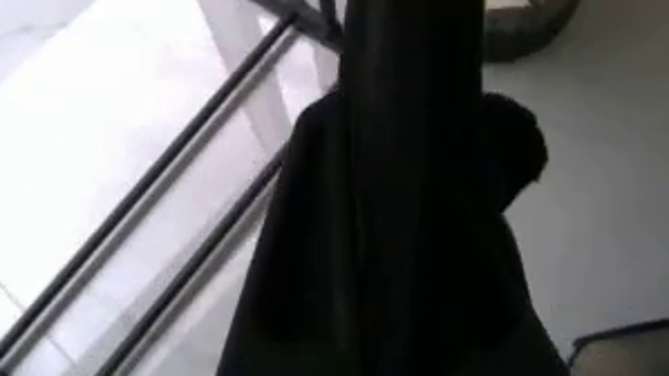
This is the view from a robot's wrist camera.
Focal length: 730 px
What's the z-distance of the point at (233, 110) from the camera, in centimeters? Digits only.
110.8
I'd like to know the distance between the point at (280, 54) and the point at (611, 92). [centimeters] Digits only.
50.6
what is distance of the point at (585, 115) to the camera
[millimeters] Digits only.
1092
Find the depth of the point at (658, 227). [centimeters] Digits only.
102.7
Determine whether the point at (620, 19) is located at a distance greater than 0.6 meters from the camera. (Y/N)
Y
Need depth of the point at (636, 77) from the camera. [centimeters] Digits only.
111.0
